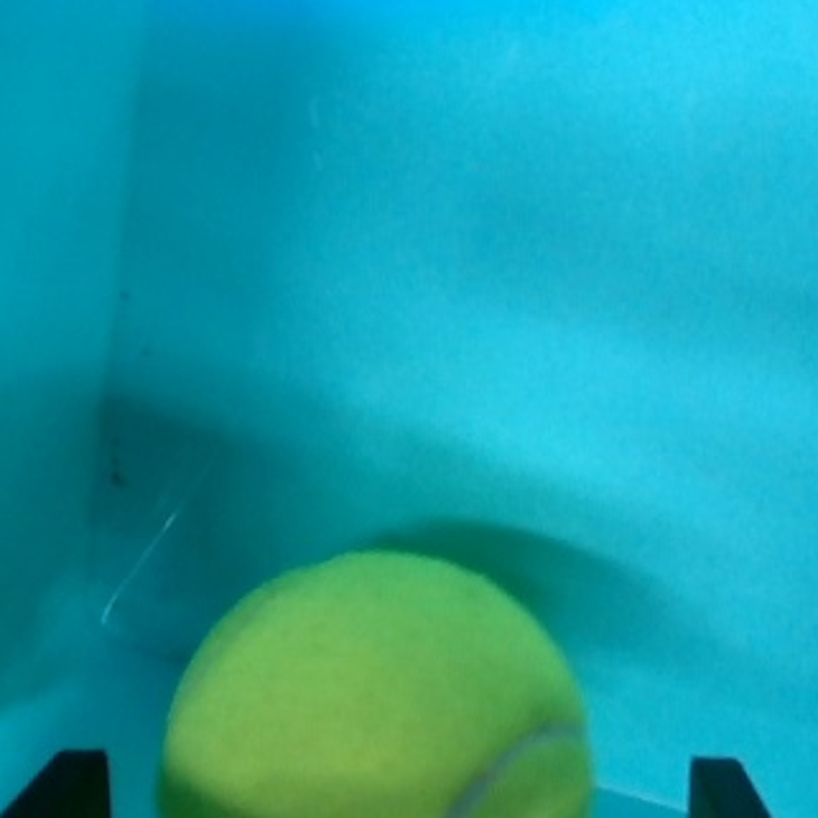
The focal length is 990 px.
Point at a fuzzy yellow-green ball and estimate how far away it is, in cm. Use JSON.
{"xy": [378, 786], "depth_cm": 13.1}
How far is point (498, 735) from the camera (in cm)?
13.6
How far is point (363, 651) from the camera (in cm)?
13.9
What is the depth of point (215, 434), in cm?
16.8
